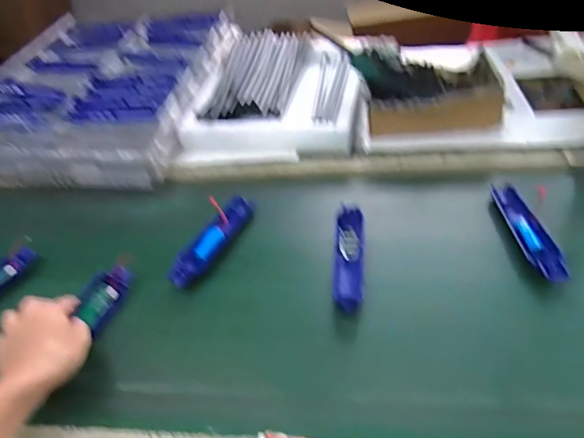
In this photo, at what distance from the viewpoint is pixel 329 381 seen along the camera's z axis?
1.850ft

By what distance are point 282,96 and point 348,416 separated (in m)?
0.553

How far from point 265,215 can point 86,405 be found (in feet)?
1.070

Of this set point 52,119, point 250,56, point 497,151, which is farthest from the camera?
point 250,56

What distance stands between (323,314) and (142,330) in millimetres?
216

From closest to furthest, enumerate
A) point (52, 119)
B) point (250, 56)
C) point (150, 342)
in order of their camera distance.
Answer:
point (150, 342) < point (52, 119) < point (250, 56)

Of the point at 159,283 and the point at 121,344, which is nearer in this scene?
the point at 121,344

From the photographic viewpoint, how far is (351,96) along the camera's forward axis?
0.815m

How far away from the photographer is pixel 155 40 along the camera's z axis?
1.100 meters

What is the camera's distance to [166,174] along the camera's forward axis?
0.752m

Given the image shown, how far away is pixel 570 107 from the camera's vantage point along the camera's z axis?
774 mm

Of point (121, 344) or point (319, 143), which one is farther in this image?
point (319, 143)

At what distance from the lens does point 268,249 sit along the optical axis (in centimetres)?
63.0

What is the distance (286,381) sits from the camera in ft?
1.809

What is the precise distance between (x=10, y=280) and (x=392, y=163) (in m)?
0.553

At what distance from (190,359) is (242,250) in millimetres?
162

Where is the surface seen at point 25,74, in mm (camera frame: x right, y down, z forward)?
(-569, -308, 1012)

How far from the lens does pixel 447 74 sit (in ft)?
2.787

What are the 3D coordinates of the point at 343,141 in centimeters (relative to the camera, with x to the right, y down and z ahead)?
(7.9, -11.9, 73.1)

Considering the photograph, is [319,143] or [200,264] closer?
[200,264]

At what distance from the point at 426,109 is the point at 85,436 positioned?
596mm

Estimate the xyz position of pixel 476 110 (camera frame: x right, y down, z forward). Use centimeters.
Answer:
(27.5, -16.2, 70.4)

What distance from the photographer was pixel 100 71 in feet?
3.085
